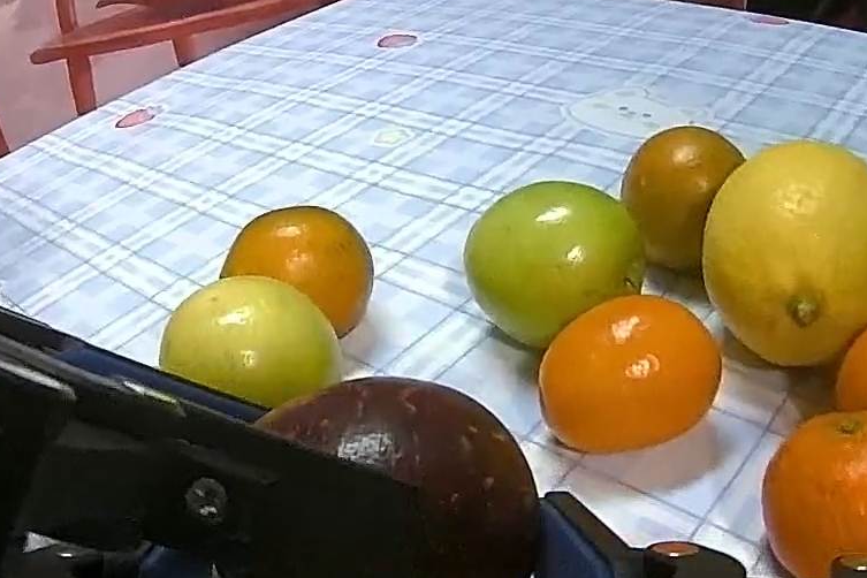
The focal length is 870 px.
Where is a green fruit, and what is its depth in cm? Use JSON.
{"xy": [549, 253], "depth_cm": 20.9}
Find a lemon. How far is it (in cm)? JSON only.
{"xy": [806, 233], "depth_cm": 17.8}
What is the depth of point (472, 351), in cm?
23.8
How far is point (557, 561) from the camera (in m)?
0.120
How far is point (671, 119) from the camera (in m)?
0.340
